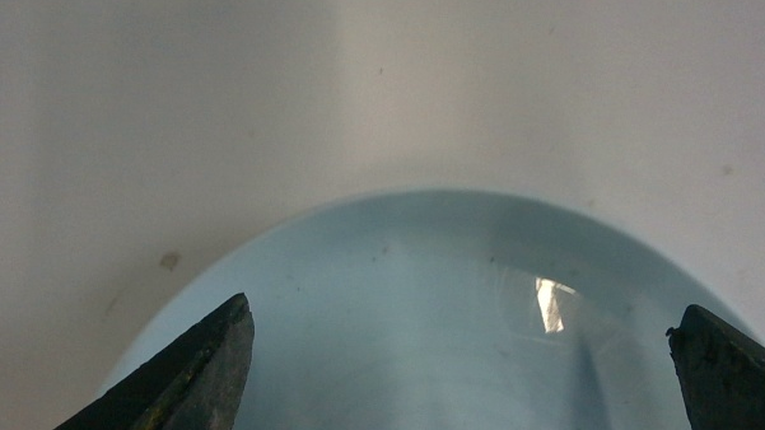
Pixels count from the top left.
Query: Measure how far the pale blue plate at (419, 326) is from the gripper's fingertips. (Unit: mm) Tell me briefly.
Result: Right now, the pale blue plate at (419, 326) is 39 millimeters from the gripper tips.
